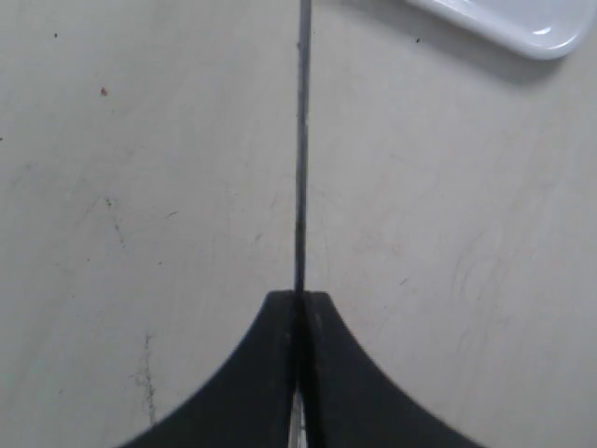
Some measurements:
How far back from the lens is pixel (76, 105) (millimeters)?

About 225mm.

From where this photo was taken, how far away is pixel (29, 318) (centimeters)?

About 22.2cm.

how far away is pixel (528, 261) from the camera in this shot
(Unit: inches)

About 10.3in.

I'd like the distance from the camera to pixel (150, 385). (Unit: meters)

About 0.230m.

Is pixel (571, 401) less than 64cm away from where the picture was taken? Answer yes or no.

Yes.

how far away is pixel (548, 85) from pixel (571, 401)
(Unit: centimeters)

About 18.2cm.

